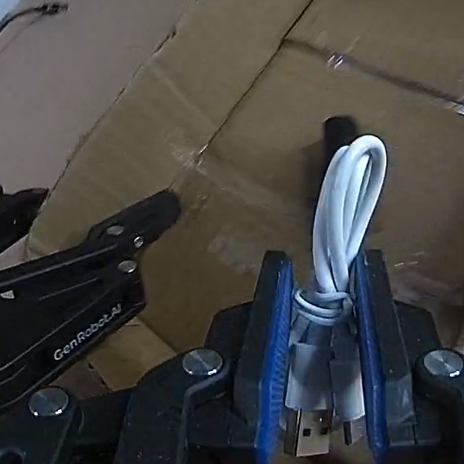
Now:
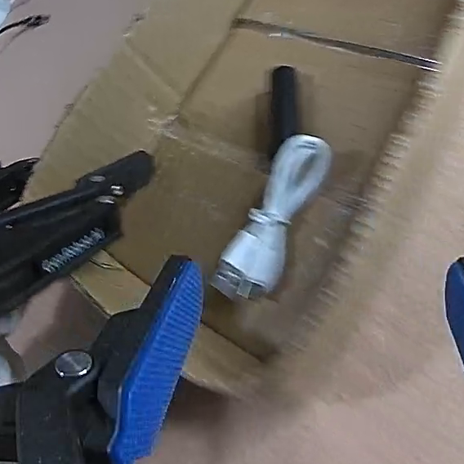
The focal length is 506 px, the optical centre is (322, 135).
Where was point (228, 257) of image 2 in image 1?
hidden
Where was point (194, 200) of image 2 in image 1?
[225, 253]
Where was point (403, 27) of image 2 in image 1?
out of view
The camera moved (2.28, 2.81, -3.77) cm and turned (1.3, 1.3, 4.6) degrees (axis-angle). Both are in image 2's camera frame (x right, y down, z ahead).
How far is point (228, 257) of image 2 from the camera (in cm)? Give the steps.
In image 1: hidden, so can't triangulate
Depth by eye ≈ 21.2 cm
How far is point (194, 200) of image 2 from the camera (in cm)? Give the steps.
In image 1: (225, 253)
Lens distortion: small
Without the rotation = (225, 253) rotated by (-1.3, -1.3, -4.6) degrees = (223, 274)
Disparity in y = 274 − 200 = 74 px
Pixels from centre = 274 − 135 = 139 px
Depth = (focal length × move down − pixels from centre × move ahead) ÷ disparity = (506 × 2.81 − 139 × (-3.77)) ÷ 74 = (1421.86 − (-524.03)) ÷ 74 = 1945.89 ÷ 74 = 26.3 cm
